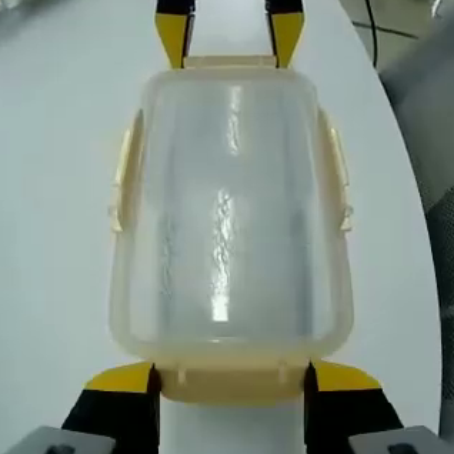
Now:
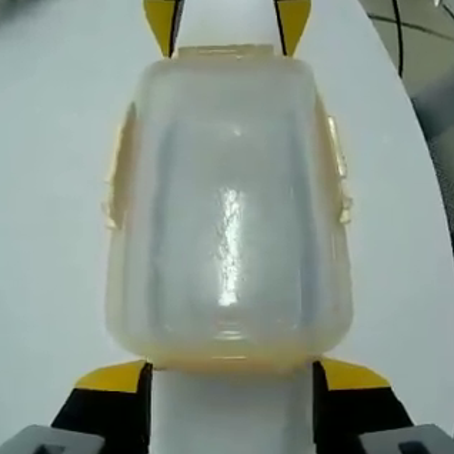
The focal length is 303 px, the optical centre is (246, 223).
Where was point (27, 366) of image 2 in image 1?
[45, 270]
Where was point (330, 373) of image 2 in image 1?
on the gripper
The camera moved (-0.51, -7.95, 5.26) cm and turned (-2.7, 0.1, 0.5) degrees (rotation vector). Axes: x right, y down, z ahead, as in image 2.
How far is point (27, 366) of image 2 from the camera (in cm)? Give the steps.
In image 1: (45, 270)
Lens distortion: too large to triangulate
Estimated depth ~ 17.1 cm
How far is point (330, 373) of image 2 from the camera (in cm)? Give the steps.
In image 1: it moves with the camera, so can't triangulate
Estimated depth ~ 9.8 cm
